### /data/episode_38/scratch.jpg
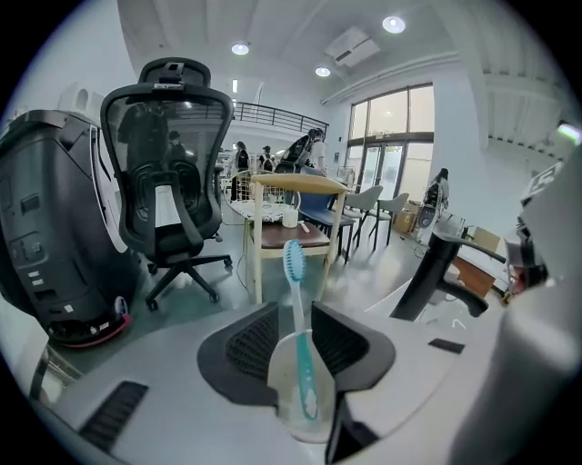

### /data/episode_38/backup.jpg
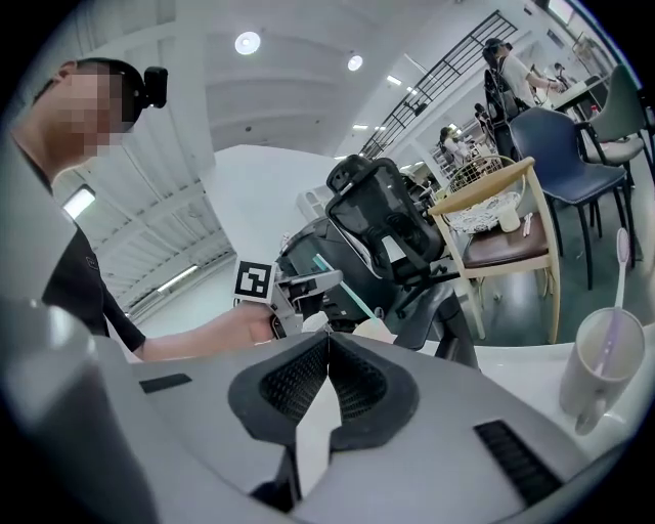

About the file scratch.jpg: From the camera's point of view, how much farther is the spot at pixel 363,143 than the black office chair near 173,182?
376.1 centimeters.
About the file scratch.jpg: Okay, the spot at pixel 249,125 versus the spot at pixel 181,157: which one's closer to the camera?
The spot at pixel 181,157.
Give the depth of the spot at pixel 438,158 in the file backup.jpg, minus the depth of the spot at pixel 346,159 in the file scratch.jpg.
-106.0 centimeters.
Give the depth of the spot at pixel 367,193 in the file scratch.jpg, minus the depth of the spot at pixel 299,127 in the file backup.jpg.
-350.6 centimeters.
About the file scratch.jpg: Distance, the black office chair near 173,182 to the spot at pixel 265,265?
87.9 centimeters.
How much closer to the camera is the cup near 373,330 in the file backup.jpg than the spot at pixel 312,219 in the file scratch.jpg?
75.6 centimeters.
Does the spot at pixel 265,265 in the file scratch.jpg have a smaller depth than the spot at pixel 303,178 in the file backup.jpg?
Yes.
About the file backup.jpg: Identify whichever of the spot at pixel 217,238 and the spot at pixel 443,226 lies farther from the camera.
The spot at pixel 217,238.
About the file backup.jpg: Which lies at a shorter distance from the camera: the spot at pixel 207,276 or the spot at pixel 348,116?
The spot at pixel 207,276.
